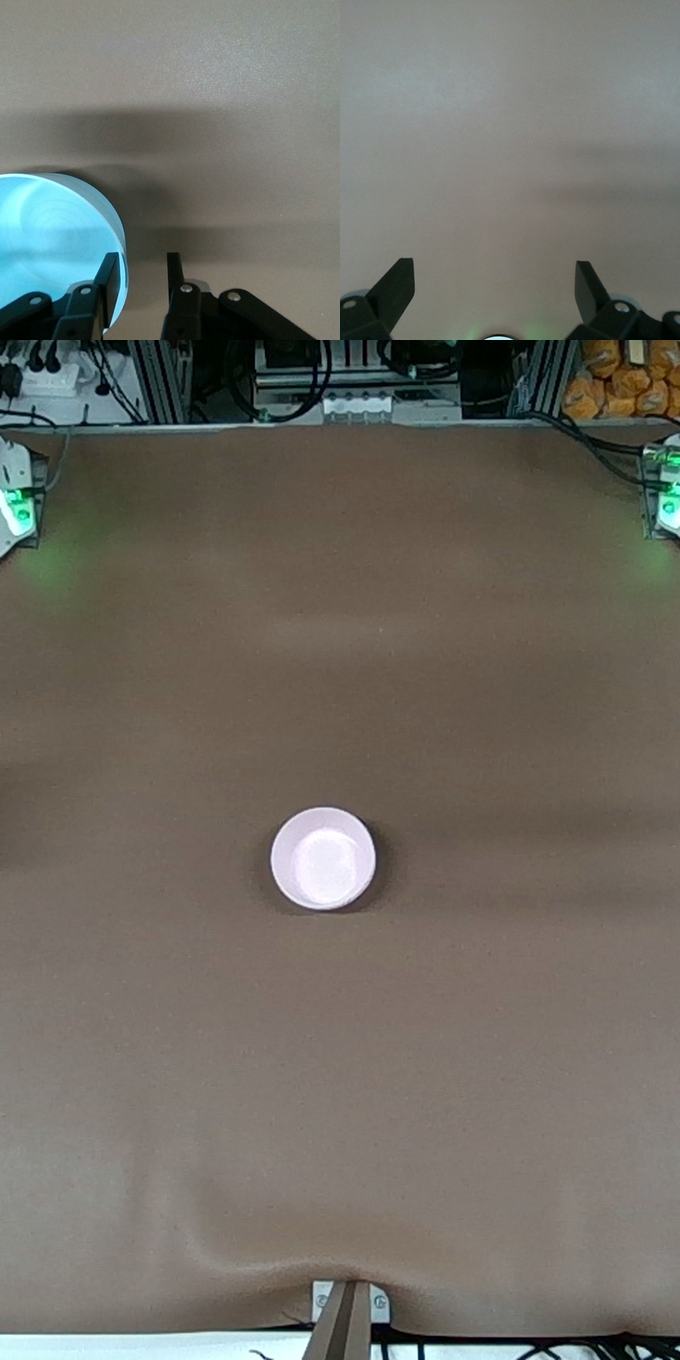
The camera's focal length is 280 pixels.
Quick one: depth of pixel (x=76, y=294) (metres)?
0.115
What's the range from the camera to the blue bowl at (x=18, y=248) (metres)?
0.210
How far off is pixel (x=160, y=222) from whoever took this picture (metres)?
0.198
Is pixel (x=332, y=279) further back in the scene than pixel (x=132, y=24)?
Yes.
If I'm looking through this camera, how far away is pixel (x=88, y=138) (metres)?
0.186
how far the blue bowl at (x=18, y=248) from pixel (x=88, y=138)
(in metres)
0.107
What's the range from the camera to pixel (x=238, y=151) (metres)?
0.182
